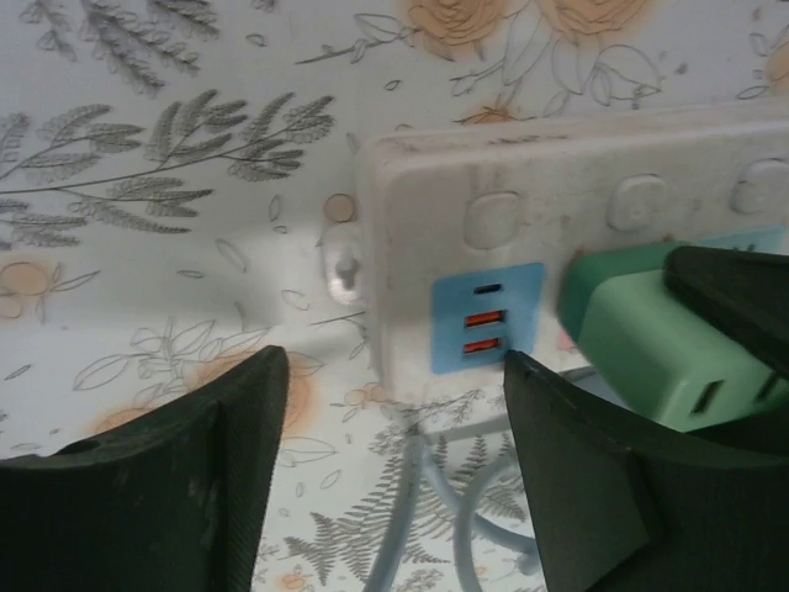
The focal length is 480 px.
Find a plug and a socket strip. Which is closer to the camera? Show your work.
Plug: pixel (672, 366), depth ≈ 10.3 cm
Socket strip: pixel (546, 191), depth ≈ 12.4 cm
Depths: 10.3 < 12.4
Answer: plug
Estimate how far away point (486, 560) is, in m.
0.273
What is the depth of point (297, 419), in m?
0.184
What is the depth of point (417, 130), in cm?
13.9
